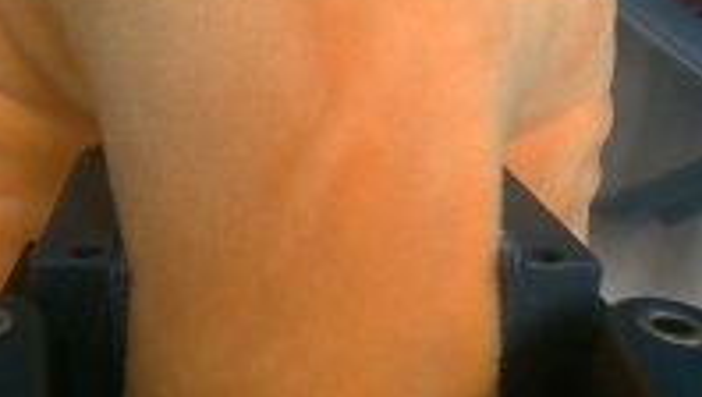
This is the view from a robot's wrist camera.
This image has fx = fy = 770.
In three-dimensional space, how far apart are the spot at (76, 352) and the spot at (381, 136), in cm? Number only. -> 3.7
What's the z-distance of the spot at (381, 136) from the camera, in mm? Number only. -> 76
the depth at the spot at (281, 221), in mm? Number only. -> 74
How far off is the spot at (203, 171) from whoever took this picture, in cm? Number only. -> 7.5
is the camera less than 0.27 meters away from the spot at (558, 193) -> Yes
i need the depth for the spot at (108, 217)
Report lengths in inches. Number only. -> 3.3
